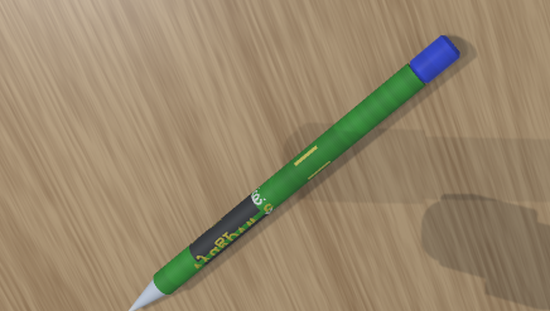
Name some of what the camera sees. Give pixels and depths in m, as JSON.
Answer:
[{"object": "pen", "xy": [302, 168], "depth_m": 0.184}]

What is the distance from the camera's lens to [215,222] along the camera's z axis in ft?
0.662

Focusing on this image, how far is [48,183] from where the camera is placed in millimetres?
206

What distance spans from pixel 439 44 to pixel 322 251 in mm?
71

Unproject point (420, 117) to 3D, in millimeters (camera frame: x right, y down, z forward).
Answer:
(41, -11, 182)

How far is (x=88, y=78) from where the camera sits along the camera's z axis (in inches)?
7.62

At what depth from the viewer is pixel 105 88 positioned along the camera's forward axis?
19.4 cm

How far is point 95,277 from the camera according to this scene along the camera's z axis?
0.214 m

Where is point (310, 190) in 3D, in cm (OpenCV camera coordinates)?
(1.1, 1.0, 19.4)

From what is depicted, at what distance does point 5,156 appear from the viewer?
20.5cm

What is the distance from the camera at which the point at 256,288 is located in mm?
207

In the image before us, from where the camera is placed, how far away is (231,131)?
192 mm
